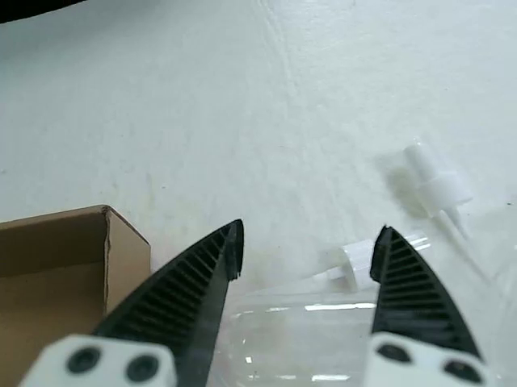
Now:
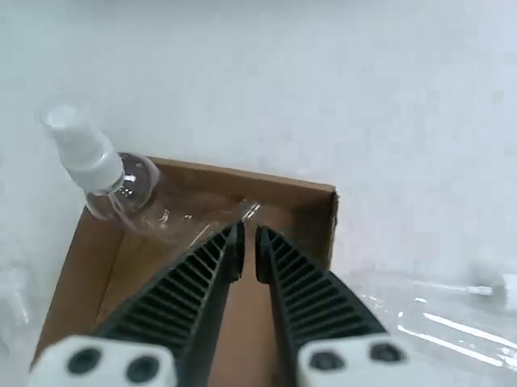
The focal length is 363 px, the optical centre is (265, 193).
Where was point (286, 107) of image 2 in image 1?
[88, 151]
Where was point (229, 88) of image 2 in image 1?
[20, 152]
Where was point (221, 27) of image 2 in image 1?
[10, 98]
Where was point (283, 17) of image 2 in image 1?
[75, 71]
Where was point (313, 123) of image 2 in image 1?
[120, 158]
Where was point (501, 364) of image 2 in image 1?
hidden
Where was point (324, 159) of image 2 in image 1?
[138, 189]
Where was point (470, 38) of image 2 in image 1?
[262, 38]
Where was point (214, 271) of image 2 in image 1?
on the gripper
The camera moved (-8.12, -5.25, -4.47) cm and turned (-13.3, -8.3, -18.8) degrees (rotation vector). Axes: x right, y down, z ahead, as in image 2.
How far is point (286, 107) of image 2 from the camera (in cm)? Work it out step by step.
Match in image 1: (88, 151)
Lens distortion: small
With the camera's turn undone = (88, 151) rotated by (13.3, 8.3, 18.8) degrees = (175, 19)
Parallax in x = 175 - 286 = -111 px
Pixels from centre = 175 - 265 = -90 px
Depth = (focal length * move right - pixels from centre * move ahead) / parallax = (363 * (-8.12) - (-90) * (-4.47)) / (-111) = (-2947.56 - 402.3) / (-111) = -3349.86 / (-111) = 30.2 cm
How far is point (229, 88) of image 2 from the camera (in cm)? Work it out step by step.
Match in image 1: (20, 152)
Lens distortion: small
With the camera's turn undone = (20, 152) rotated by (13.3, 8.3, 18.8) degrees = (113, 1)
Parallax in x = 113 - 229 = -116 px
Pixels from centre = 113 - 265 = -152 px
Depth = (focal length * move right - pixels from centre * move ahead) / parallax = (363 * (-8.12) - (-152) * (-4.47)) / (-116) = (-2947.56 - 679.44) / (-116) = -3627 / (-116) = 31.3 cm
